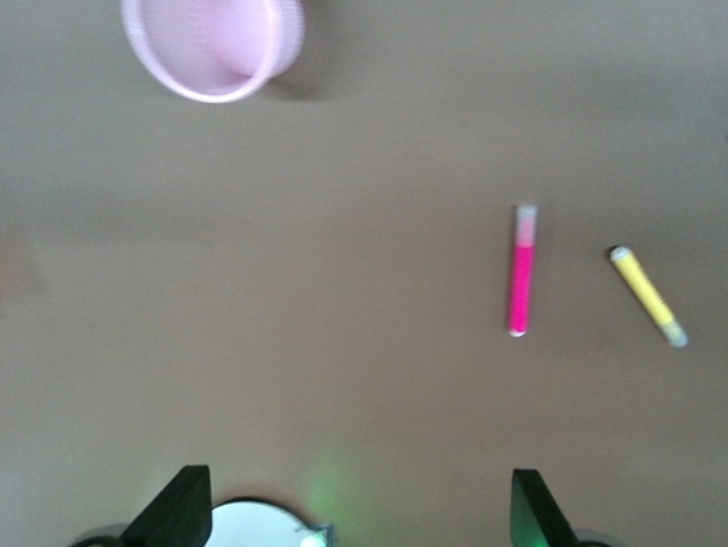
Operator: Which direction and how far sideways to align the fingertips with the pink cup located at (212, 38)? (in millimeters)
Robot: 128 millimeters left
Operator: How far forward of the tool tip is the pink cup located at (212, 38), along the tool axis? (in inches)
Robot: 10 inches
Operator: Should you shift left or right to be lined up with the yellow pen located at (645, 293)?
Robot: right
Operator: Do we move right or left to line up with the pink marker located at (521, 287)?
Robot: right
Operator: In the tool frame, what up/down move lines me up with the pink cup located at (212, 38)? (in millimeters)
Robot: 245 millimeters up
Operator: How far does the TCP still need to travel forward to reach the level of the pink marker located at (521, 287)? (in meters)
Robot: 0.32 meters
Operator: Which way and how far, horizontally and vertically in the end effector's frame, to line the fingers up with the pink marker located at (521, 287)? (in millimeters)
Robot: 131 millimeters right; 51 millimeters up
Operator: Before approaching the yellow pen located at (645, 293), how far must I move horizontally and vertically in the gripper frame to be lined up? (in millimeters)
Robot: 249 millimeters right; 46 millimeters up
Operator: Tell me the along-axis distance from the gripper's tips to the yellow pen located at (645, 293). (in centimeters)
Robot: 32 centimeters
